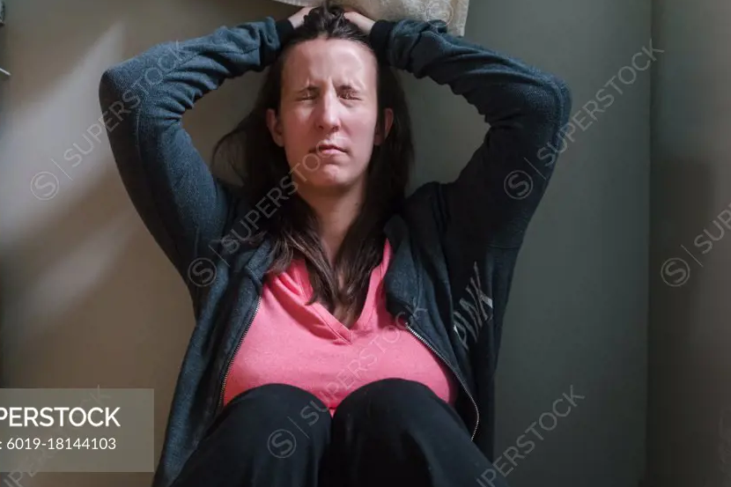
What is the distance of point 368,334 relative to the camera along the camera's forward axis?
850mm

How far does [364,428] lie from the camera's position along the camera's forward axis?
706 mm

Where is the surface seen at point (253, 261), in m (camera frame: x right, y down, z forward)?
(-0.15, 0.03, 0.88)

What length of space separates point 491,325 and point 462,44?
398mm

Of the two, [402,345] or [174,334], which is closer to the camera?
[402,345]

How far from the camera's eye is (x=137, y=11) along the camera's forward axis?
1043mm

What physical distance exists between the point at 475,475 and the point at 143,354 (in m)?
0.64

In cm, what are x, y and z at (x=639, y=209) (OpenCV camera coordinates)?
(46, -6, 110)

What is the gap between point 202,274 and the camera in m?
0.91

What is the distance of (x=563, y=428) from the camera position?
3.64 feet

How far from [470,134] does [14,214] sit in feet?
2.50

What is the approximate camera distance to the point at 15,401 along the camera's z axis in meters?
1.04

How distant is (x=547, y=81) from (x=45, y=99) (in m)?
0.78

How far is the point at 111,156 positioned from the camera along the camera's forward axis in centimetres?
105

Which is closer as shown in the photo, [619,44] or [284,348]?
[284,348]

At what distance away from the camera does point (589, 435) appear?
1.11 meters

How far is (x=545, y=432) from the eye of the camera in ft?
3.64

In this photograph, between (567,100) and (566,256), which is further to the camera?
(566,256)

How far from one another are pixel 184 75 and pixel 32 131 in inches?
13.4

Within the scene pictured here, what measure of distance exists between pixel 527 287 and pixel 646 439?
0.32 meters

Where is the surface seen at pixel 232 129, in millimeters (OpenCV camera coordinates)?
(-217, -186, 1054)
